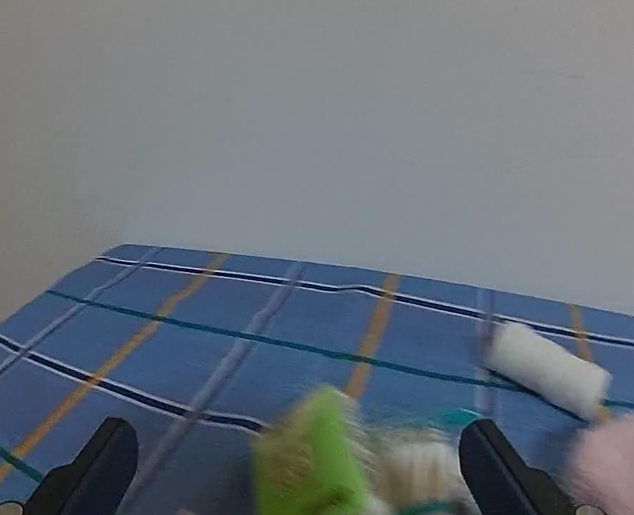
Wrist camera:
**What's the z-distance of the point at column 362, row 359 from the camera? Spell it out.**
Eleven inches

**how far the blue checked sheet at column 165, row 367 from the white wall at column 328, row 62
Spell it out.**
Ten inches

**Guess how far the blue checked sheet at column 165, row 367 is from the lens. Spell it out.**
Ten inches

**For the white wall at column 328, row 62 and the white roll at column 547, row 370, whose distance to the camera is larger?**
The white wall

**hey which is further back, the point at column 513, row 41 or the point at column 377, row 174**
The point at column 377, row 174

